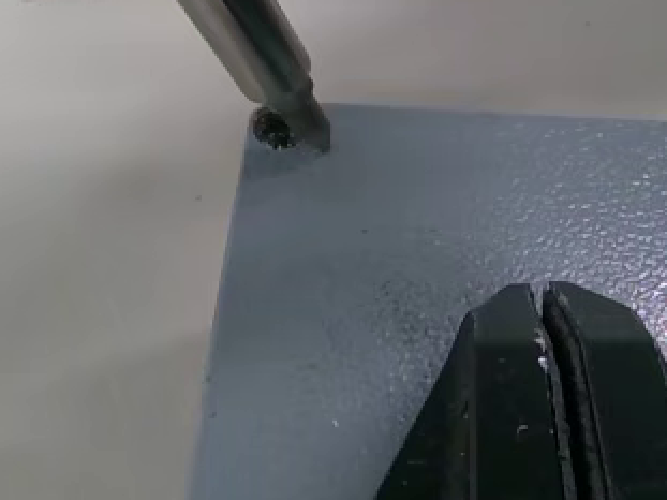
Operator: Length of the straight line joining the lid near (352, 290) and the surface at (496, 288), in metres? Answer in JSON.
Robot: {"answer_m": 0.018}
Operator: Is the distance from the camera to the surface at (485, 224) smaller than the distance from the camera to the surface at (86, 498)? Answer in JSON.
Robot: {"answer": true}
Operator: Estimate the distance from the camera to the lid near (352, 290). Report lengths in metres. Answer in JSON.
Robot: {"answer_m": 0.106}
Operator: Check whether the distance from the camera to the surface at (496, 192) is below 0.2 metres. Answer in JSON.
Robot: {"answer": true}
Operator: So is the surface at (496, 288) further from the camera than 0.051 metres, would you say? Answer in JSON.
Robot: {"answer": true}
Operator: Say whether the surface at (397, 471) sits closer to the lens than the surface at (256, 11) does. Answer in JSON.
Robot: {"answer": true}
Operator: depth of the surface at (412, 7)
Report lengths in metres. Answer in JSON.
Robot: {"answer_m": 0.201}
